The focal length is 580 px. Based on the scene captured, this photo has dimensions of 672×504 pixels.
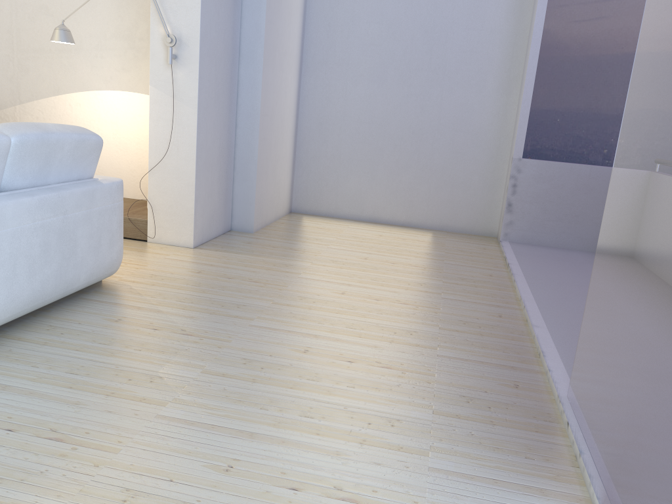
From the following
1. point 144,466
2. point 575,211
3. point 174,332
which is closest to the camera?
point 144,466

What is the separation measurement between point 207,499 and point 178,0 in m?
3.24

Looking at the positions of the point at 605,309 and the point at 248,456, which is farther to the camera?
the point at 605,309

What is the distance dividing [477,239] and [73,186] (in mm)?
3656

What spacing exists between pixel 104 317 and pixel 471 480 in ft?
5.98

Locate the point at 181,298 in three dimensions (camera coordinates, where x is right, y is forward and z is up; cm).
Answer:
(-82, 307, -24)

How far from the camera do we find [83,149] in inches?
113

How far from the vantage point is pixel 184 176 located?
400 centimetres

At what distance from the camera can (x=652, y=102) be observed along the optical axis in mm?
1724

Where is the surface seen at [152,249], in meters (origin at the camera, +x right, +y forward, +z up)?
(-1.26, 3.99, 0.02)

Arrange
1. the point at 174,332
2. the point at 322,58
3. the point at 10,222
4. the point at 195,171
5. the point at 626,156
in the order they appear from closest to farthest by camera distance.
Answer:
the point at 626,156 → the point at 10,222 → the point at 174,332 → the point at 195,171 → the point at 322,58

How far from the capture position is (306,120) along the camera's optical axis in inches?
223

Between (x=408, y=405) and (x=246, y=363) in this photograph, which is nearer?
(x=408, y=405)

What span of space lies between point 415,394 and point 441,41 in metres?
3.95

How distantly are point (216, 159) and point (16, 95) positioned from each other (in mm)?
2004

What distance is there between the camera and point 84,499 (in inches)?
59.2

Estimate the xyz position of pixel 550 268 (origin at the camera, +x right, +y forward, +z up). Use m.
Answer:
(1.59, 4.32, -0.12)

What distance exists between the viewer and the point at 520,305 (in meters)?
3.48

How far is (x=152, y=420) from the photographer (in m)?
1.90

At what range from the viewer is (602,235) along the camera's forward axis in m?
2.06

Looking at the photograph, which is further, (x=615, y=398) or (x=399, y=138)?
(x=399, y=138)

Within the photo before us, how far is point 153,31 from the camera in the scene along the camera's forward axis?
3.83 metres

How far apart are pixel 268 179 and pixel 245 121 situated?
59 cm
